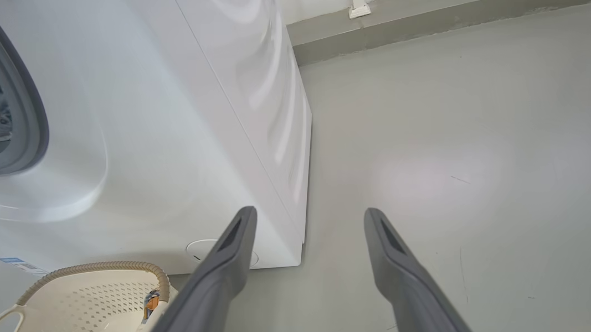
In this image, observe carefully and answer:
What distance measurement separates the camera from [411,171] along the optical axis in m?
0.514

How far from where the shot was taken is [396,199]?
18.97 inches

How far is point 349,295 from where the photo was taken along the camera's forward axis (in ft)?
1.296

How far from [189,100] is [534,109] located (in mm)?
635

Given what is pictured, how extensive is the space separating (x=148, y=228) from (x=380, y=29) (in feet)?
2.812

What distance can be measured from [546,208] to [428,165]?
185 millimetres

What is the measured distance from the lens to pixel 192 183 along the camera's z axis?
0.967ft

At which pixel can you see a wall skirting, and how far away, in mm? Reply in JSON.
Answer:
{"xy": [446, 10], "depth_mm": 811}

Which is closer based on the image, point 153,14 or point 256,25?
point 153,14

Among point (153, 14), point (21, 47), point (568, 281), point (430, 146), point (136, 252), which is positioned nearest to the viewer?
point (153, 14)

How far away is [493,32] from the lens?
76.2 cm

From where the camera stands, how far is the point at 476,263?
37.1cm

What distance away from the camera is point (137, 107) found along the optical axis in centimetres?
22.8

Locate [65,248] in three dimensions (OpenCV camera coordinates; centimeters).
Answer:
(-37.0, 13.3, 44.0)

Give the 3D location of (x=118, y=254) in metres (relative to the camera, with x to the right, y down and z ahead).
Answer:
(-0.281, 0.141, 0.440)

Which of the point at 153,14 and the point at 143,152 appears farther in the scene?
the point at 143,152

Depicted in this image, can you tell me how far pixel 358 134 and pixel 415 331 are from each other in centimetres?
59.5

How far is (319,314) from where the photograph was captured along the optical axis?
0.390 metres
